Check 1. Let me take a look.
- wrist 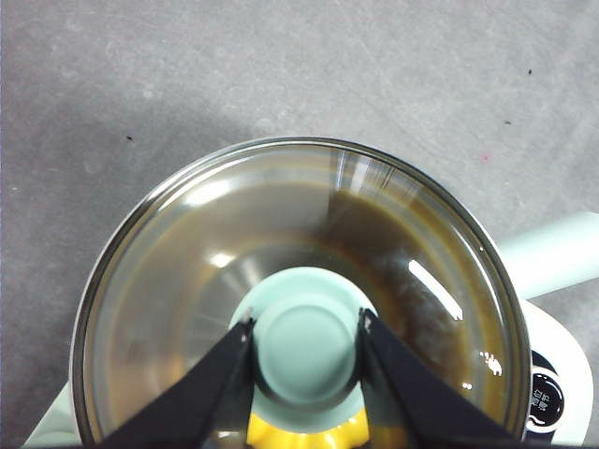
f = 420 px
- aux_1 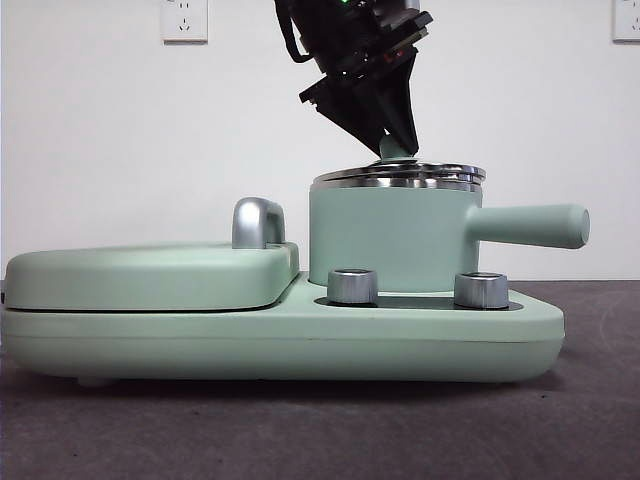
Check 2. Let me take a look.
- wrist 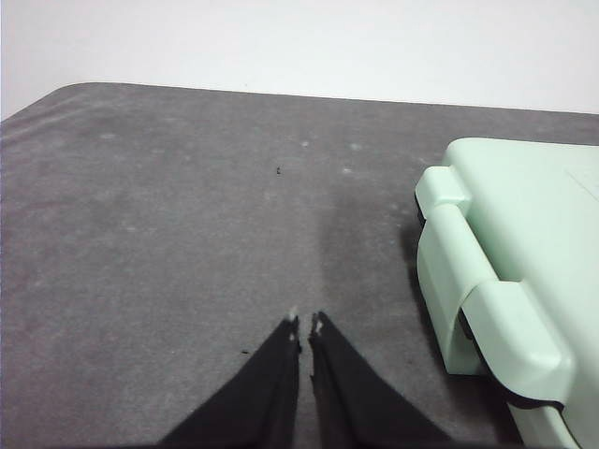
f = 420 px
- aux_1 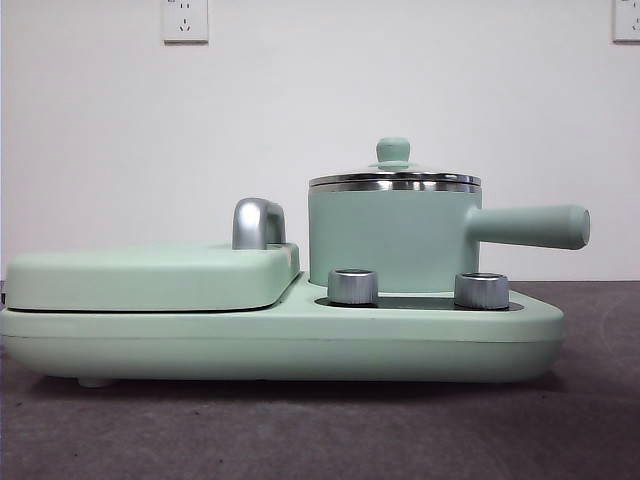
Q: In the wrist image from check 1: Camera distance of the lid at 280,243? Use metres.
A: 0.177
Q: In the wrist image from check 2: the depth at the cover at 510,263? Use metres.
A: 0.216
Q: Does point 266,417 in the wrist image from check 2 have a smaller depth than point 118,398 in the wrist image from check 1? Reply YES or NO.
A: YES
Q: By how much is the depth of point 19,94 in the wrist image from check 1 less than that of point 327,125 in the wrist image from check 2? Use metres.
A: 0.269
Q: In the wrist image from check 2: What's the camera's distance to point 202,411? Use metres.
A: 0.075
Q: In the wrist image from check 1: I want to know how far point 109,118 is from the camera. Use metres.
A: 0.321
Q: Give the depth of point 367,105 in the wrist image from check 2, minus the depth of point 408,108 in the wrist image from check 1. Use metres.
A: 0.343
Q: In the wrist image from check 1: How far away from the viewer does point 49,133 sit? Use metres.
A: 0.316
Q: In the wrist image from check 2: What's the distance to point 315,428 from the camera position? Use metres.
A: 0.220
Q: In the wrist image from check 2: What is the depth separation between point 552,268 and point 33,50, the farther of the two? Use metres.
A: 0.461
